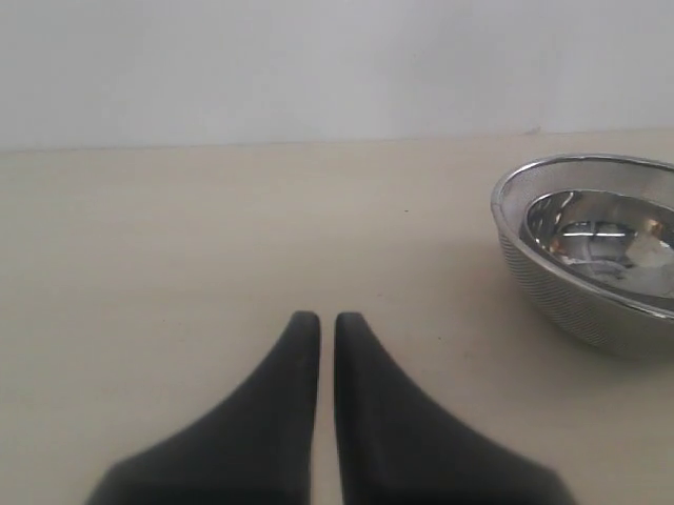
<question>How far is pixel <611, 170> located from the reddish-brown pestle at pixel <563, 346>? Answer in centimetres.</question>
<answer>No reddish-brown pestle in view.</answer>
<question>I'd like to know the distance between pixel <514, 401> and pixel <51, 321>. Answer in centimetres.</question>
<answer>33.2 centimetres.</answer>
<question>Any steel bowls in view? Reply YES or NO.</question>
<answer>YES.</answer>
